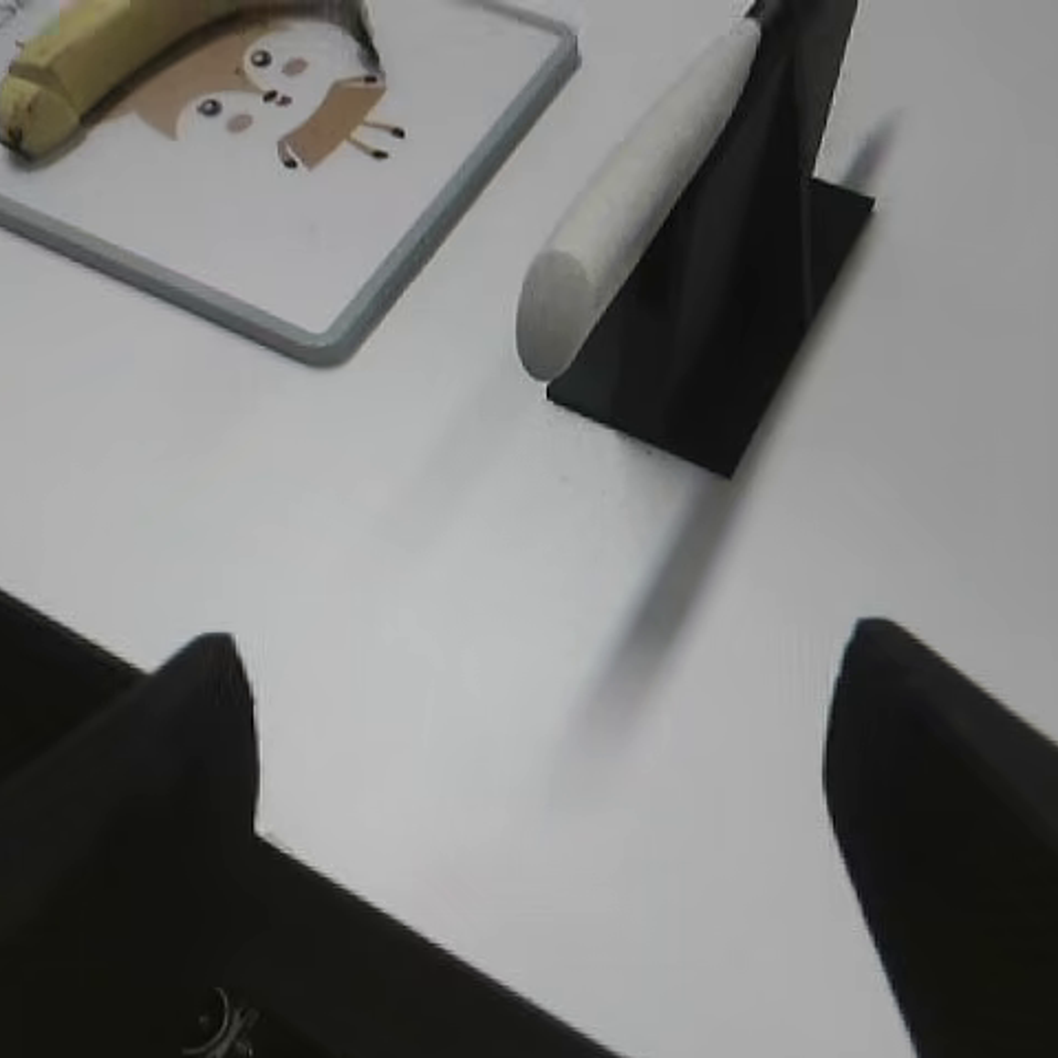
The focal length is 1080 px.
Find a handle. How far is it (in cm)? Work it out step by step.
Location: (642, 188)
Endpoints: (600, 168), (668, 213)
Span in the image = √((668 - 600)² + (213 - 168)²) = 82 px
Actual span ≈ 2.0 cm
Depth = focal length · actual span / span in the image = 1080 · 2.0 / 82 = 26.3 cm
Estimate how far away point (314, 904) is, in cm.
33.1
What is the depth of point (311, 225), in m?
0.449
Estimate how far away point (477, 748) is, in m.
0.341
